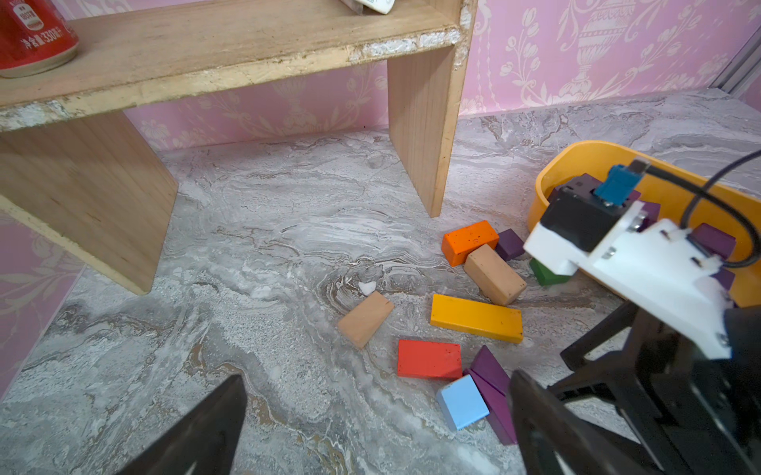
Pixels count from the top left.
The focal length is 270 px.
* **true distance the red block located at 429,360 to the yellow bar located at 487,320:** 72 mm
* **width across the light-blue block located at 461,401:** 34 mm
* **the red block located at 429,360 measured length:** 59 mm
* **depth to the yellow bar located at 487,320:** 273 mm
* **farther from viewpoint the purple bar located at 500,418 vs the orange block located at 461,241:** The orange block
* **closer one (the light-blue block located at 461,401, the red block located at 429,360):** The light-blue block
